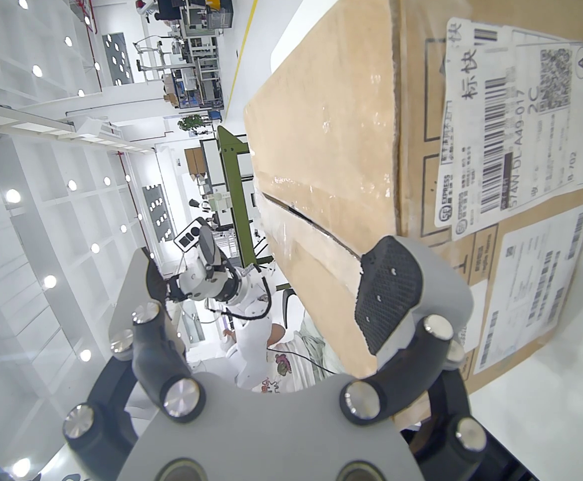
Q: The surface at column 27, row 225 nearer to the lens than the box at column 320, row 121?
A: no
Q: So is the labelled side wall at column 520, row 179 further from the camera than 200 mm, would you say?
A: no
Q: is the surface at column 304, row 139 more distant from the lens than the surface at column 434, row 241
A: yes
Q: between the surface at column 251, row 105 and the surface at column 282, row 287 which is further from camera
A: the surface at column 282, row 287
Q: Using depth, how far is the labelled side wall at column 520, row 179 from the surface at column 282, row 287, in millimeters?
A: 1028 mm
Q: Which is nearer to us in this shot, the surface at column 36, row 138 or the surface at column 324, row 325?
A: the surface at column 324, row 325
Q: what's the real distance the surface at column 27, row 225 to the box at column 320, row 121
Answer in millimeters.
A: 5834 mm
